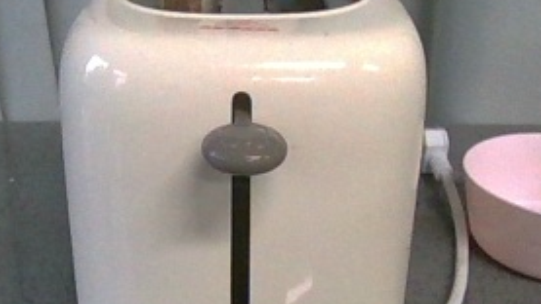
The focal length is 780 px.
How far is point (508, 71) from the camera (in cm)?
60.4
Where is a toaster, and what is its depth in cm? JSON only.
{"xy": [241, 139], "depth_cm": 22.0}
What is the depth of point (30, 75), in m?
0.606
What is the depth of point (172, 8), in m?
0.303
